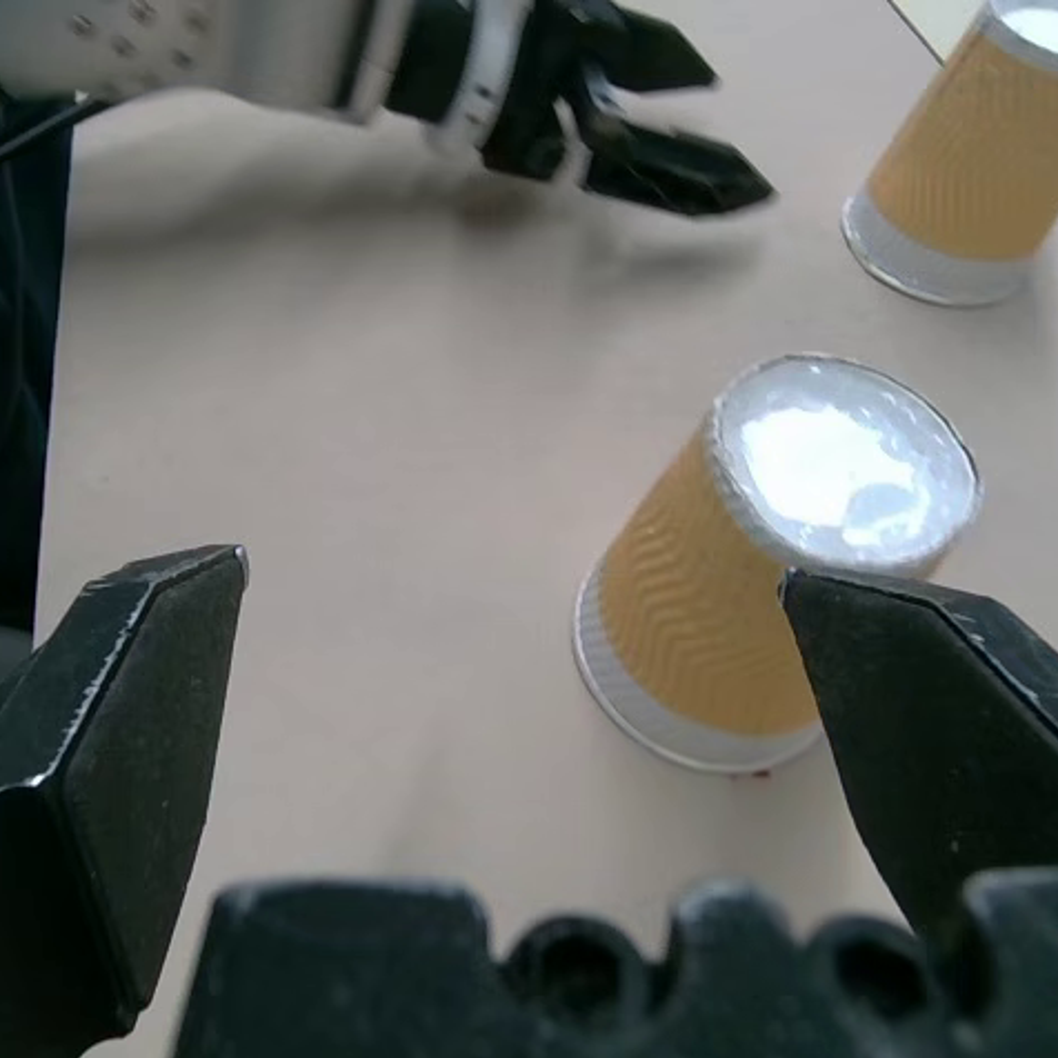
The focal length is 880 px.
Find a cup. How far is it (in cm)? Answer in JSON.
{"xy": [816, 465], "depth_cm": 17.4}
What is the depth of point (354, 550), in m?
0.249
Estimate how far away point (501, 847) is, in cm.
20.6
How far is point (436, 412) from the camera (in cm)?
28.1
